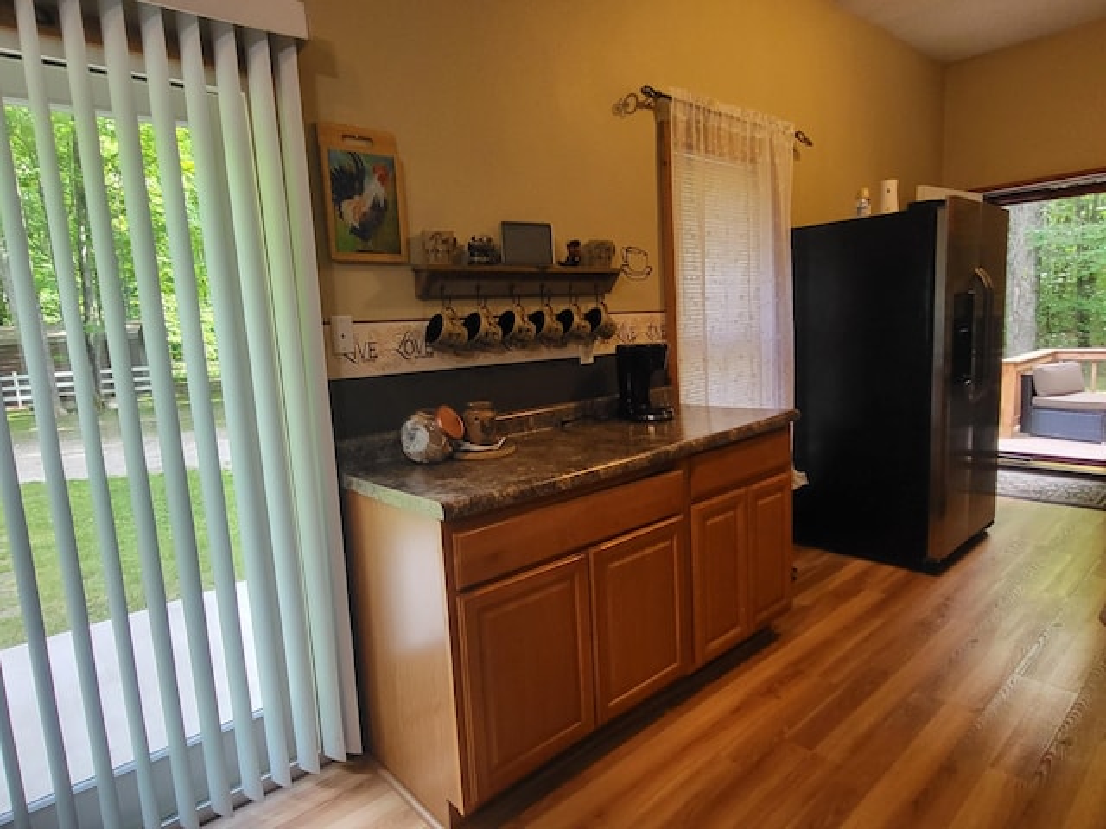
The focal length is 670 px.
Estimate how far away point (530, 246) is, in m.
2.205
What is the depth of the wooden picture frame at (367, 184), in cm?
188.8
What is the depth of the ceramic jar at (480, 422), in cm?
198.1
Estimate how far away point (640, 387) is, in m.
2.436
